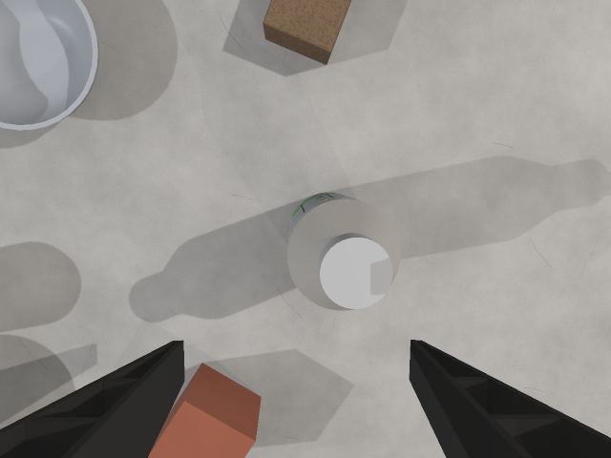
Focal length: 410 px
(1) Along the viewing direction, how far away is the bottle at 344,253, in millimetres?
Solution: Roughly 164 millimetres.
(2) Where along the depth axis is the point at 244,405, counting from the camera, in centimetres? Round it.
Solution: Roughly 28 centimetres.
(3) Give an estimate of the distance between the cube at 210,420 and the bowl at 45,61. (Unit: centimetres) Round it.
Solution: Roughly 25 centimetres.
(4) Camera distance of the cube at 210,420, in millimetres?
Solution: Roughly 247 millimetres.
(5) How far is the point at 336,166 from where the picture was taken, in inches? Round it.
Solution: Roughly 11 inches.
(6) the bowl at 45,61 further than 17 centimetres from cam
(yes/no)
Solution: Yes.
